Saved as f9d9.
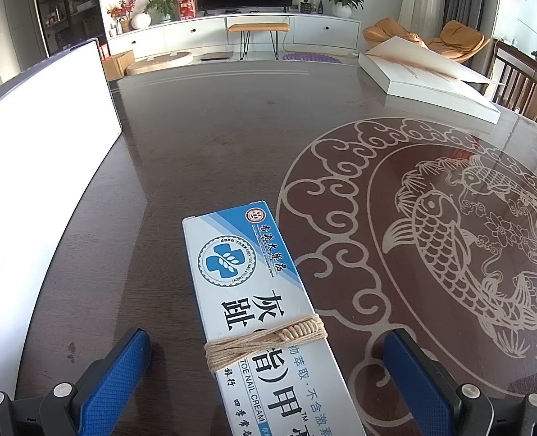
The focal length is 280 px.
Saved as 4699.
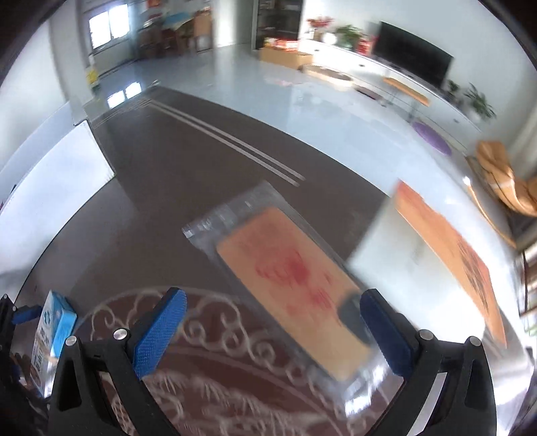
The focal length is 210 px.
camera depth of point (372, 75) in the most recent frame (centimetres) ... 158.8
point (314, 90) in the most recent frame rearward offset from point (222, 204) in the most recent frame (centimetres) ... 138.2
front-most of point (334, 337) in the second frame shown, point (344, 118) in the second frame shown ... point (334, 337) in the second frame shown
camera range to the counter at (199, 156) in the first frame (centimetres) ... 20.1
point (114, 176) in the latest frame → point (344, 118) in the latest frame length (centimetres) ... 157.0
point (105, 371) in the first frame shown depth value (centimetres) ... 6.8
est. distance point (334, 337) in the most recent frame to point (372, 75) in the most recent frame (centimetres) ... 251.1
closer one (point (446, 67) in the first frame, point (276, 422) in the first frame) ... point (276, 422) in the first frame
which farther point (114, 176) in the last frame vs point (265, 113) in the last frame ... point (265, 113) in the last frame
